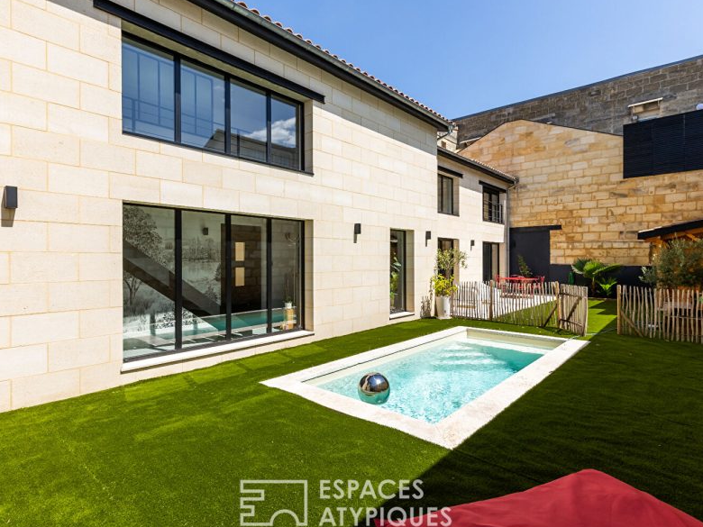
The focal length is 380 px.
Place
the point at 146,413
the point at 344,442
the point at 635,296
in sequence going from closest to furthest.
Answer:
the point at 344,442 → the point at 146,413 → the point at 635,296

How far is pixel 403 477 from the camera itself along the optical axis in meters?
3.20

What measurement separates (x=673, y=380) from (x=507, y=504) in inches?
205

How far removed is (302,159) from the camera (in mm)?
8638

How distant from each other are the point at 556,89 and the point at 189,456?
83.7ft

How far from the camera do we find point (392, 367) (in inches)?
289

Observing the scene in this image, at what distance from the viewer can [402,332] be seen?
31.5ft

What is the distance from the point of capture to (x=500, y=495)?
291cm

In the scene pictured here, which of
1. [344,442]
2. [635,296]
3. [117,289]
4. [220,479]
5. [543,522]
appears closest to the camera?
[543,522]

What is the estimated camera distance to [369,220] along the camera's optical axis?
10.0m

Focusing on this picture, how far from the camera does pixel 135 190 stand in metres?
5.76

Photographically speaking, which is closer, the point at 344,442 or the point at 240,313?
the point at 344,442

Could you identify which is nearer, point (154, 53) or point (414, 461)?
point (414, 461)

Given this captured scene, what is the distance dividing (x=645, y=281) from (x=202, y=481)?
1493 cm

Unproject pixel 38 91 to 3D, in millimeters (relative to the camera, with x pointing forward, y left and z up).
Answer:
(4849, 4023, 2211)

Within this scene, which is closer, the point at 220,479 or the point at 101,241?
the point at 220,479

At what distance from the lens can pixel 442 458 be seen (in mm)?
3527

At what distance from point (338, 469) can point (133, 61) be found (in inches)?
257

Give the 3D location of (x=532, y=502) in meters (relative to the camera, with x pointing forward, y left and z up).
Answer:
(2.43, -1.14, -1.50)

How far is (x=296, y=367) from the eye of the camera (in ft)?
21.6

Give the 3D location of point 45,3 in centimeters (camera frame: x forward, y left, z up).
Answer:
(491, 398, 339)

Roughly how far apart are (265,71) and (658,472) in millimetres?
8145

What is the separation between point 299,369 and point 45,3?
622cm
